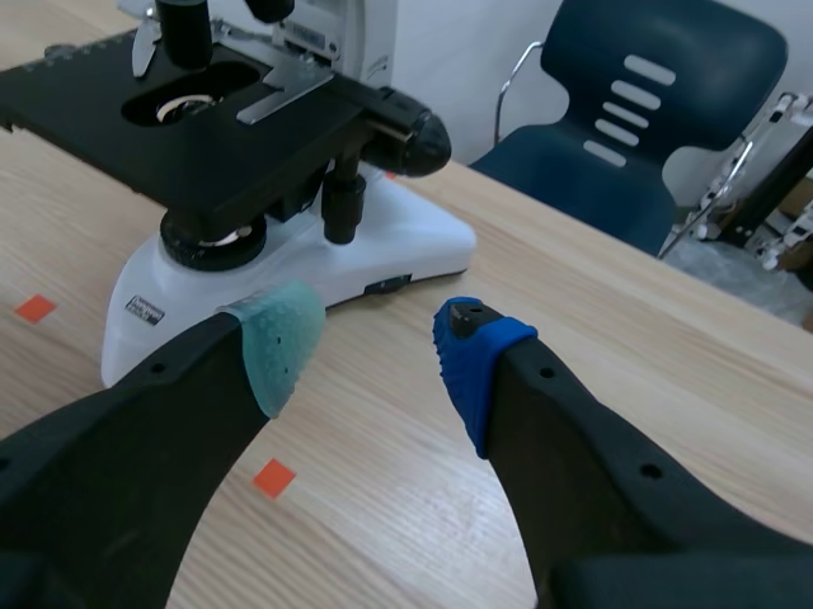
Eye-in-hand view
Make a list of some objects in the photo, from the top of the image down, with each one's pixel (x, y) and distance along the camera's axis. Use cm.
1. dark blue chair: [645, 80]; 103.3 cm
2. orange square sticker: [34, 310]; 35.1 cm
3. orange square sticker: [275, 477]; 30.8 cm

